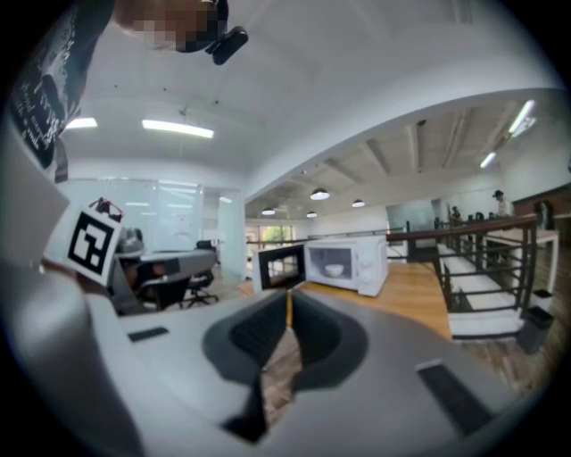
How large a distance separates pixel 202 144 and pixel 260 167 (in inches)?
61.32

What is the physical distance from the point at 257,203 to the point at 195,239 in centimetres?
323.2

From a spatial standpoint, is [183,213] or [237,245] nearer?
[183,213]

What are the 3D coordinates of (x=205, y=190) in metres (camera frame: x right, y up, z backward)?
(-2.073, 0.863, -2.990)

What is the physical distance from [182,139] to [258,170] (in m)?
1.819

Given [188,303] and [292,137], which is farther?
[292,137]

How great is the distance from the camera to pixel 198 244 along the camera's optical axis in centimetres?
218.3

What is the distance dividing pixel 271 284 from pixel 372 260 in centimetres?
45.3

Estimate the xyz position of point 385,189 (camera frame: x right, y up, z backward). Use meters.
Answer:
(3.762, 1.371, -4.446)

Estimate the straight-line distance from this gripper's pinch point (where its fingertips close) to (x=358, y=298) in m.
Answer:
0.590

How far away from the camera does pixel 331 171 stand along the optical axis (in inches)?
175.93

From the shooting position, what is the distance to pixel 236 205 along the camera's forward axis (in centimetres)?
336.0

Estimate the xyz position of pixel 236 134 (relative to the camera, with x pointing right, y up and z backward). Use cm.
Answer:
(-120.7, 211.8, -267.0)

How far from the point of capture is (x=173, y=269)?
11.8 centimetres

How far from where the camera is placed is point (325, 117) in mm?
1550

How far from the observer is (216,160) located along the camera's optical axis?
2976 mm

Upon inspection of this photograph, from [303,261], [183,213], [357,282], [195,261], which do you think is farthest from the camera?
[183,213]

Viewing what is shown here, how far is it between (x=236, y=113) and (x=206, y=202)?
2.286m

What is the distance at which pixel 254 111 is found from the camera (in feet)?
7.482

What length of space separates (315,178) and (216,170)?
11.362ft

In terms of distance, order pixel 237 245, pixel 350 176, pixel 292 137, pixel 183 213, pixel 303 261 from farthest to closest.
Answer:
1. pixel 350 176
2. pixel 237 245
3. pixel 183 213
4. pixel 292 137
5. pixel 303 261

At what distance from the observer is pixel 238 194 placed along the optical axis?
10.995 ft

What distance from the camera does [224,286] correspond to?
266.8 cm

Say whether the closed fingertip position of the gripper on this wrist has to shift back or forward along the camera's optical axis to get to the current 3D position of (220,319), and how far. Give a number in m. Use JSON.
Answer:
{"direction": "back", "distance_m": 0.047}

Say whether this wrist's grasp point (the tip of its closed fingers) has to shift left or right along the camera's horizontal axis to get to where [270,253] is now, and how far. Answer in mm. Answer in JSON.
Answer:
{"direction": "left", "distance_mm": 74}

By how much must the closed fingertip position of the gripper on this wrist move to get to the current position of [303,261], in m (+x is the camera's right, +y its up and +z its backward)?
(0.099, -0.166, -0.688)
